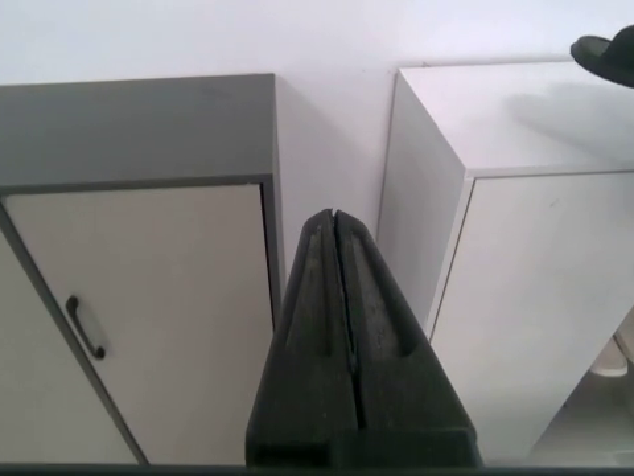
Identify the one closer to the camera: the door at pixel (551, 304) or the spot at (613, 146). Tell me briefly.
Should be the spot at (613, 146).
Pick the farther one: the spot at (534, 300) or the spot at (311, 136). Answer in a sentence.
It's the spot at (311, 136).
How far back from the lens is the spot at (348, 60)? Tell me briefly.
Somewhere near 650 mm.
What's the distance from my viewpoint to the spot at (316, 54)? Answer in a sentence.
It's 641 mm away.
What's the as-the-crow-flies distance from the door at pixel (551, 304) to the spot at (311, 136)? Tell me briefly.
Somewhere around 426 mm.
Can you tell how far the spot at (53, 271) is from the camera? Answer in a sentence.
It's roughly 479 mm from the lens.
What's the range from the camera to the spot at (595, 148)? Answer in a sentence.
The depth is 459 mm.
